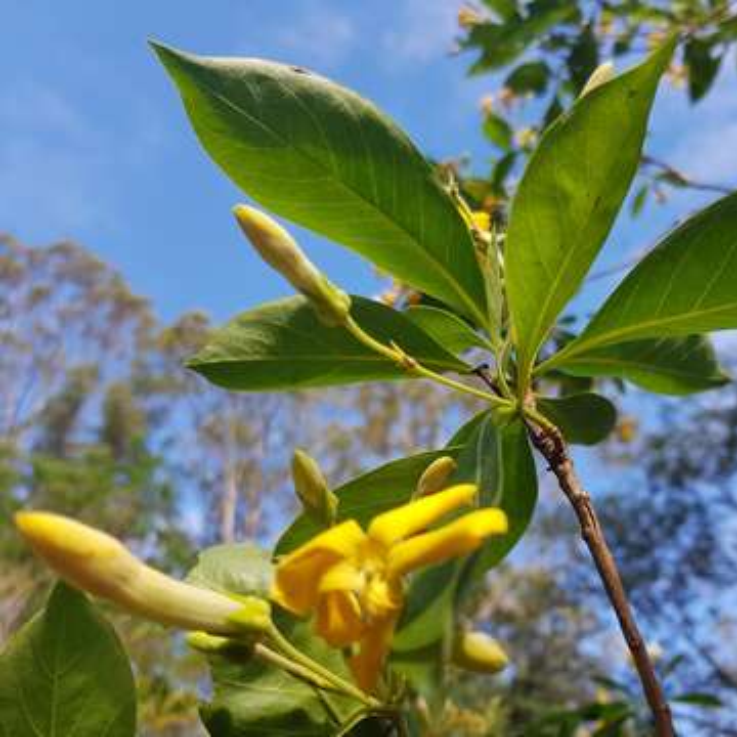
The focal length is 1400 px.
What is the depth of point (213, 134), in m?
0.28
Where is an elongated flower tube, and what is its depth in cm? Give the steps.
Position in the image: (134, 578)
Endpoints: (17, 527), (263, 631)
Size in the image = sqrt((263 - 17)^2 + (631 - 527)^2) = 267 px
Physical size ≈ 4.4 cm
Depth = focal length * physical size / size in the image = 1400 * 4.4 / 267 = 23.1 cm
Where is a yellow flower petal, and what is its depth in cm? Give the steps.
Position in the image: (447, 541)
Endpoints: (389, 566), (504, 516)
Size in the image = sqrt((504 - 389)^2 + (566 - 516)^2) = 125 px
Physical size ≈ 1.9 cm
Depth = focal length * physical size / size in the image = 1400 * 1.9 / 125 = 21.3 cm
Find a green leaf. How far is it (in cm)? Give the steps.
Position in the image: (576, 199)
Endpoints: (518, 371), (670, 39)
Size in the image = sqrt((670 - 518)^2 + (371 - 39)^2) = 365 px
Physical size ≈ 7.3 cm
Depth = focal length * physical size / size in the image = 1400 * 7.3 / 365 = 28.0 cm
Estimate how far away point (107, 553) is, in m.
0.23
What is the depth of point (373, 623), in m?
0.23
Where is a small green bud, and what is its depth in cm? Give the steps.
Position in the image: (293, 263)
Endpoints: (236, 205), (347, 318)
Size in the image = sqrt((347 - 236)^2 + (318 - 205)^2) = 158 px
Physical size ≈ 3.1 cm
Depth = focal length * physical size / size in the image = 1400 * 3.1 / 158 = 27.5 cm
